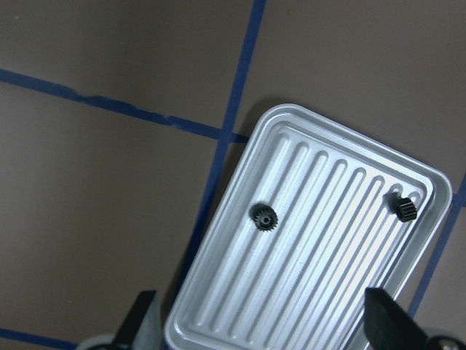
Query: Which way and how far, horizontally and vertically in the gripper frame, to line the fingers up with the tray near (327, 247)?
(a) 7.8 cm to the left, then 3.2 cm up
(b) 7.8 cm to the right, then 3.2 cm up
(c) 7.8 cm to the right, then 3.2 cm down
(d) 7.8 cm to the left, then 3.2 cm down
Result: c
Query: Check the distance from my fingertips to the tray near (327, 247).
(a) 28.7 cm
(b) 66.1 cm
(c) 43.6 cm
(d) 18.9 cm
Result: d
